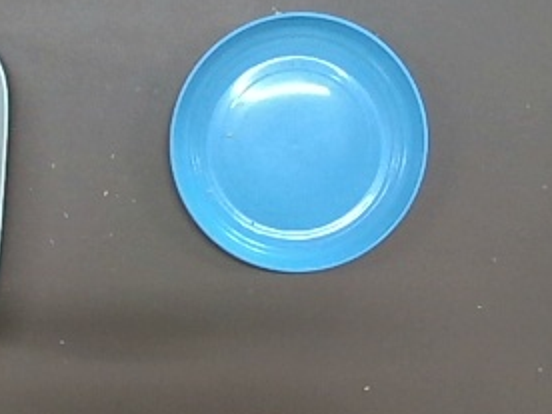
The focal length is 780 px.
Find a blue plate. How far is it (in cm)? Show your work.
Position in the image: (299, 137)
Edges: (299, 13), (299, 271)
Span in pixels = 271 − 13 = 258 px
True span ≈ 19.8 cm
Depth = focal length × true span / span in pixels = 780 × 19.8 / 258 = 59.9 cm
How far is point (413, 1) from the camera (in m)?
0.605
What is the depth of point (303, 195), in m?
0.617
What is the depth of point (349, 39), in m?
0.587
